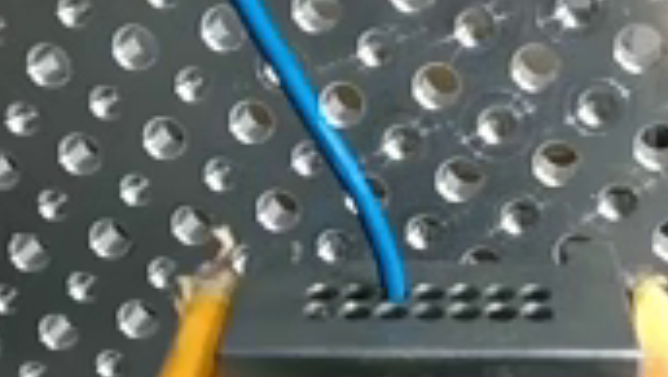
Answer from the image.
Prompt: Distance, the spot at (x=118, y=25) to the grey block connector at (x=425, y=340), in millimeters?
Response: 147 millimeters

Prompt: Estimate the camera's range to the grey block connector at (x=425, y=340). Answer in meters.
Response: 0.114 meters

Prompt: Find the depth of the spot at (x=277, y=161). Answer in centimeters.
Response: 24.4 centimeters

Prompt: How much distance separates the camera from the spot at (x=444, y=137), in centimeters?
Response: 23.4 centimeters

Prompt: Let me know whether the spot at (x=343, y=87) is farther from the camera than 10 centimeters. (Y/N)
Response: Y

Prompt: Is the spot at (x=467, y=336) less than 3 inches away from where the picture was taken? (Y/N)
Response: N

